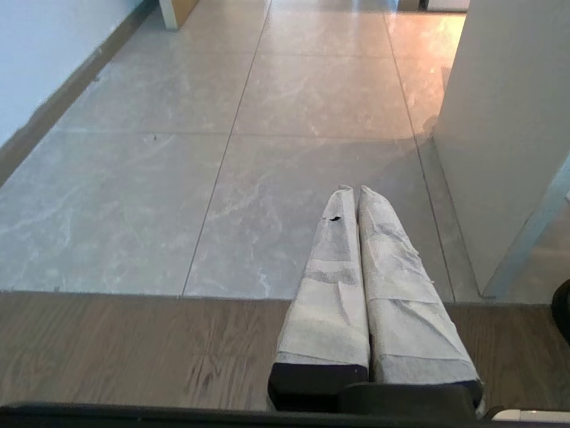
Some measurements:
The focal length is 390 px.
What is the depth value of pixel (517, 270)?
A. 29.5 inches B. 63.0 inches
A. 29.5 inches

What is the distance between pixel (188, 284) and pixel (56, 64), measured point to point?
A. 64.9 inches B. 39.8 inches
B. 39.8 inches

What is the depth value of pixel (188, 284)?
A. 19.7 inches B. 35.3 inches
B. 35.3 inches

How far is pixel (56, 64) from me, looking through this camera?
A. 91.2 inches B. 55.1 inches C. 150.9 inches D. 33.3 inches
B. 55.1 inches

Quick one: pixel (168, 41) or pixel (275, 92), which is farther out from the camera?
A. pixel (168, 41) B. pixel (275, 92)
A. pixel (168, 41)

